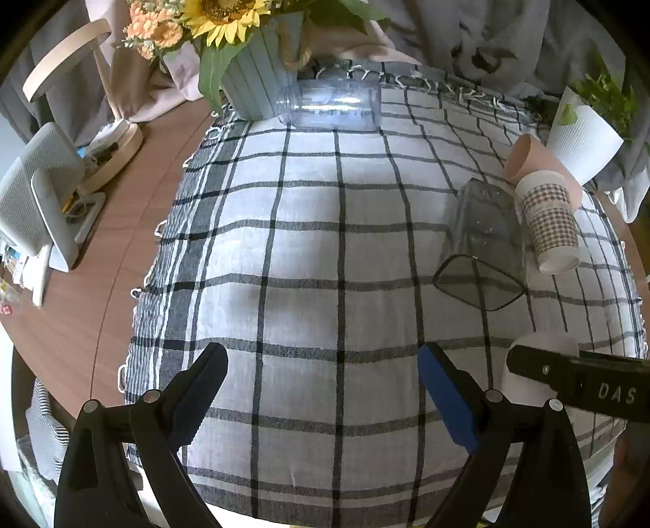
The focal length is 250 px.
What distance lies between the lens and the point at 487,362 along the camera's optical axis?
0.156 m

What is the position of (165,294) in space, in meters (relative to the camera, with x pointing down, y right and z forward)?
(0.017, -0.142, 0.194)

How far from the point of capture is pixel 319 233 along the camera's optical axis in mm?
209

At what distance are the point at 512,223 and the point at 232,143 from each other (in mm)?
323

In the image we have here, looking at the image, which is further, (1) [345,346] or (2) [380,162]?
(2) [380,162]

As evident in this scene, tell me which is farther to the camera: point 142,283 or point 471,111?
point 471,111

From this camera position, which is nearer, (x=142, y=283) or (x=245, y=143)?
(x=142, y=283)

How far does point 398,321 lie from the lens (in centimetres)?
17.6

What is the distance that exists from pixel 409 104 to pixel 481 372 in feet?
1.238

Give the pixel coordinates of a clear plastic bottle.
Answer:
[329,106]

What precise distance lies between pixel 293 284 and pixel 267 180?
0.402 ft

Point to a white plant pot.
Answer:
[581, 138]

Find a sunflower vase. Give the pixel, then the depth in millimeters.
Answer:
(252, 81), 237 millimeters

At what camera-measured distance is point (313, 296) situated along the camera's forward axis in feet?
0.612

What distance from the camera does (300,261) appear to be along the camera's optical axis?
0.199 meters

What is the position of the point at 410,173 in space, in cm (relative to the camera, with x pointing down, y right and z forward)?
(-10.9, 9.4, 24.0)

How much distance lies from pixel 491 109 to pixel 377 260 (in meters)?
0.434

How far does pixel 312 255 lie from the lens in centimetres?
20.1

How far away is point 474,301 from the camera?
0.178 meters

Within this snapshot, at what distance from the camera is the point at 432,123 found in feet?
0.938
